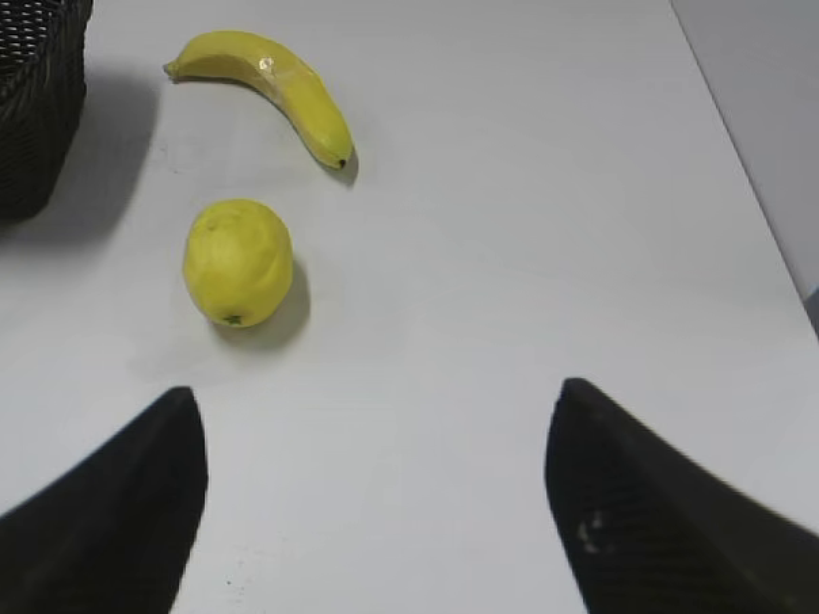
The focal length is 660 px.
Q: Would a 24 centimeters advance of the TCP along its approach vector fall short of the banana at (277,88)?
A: yes
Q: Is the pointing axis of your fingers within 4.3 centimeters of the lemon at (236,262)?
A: no
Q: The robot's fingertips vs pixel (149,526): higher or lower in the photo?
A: In the photo, the robot's fingertips appear higher than pixel (149,526).
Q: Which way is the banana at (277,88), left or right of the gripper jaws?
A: The banana at (277,88)? left.
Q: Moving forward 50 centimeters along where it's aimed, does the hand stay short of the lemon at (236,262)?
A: no
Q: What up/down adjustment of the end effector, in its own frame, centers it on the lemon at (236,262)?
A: It's 5.7 centimeters down in the gripper's frame.
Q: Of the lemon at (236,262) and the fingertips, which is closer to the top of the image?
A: The lemon at (236,262) is closer to the top edge than the fingertips.
